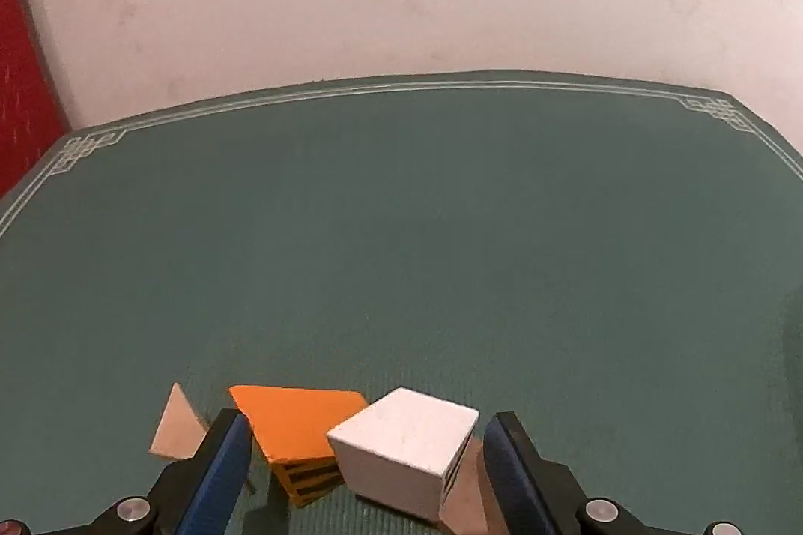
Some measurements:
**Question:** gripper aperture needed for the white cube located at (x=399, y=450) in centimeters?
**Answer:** About 3.1 centimetres.

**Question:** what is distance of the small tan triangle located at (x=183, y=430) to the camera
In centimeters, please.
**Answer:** About 13.7 centimetres.

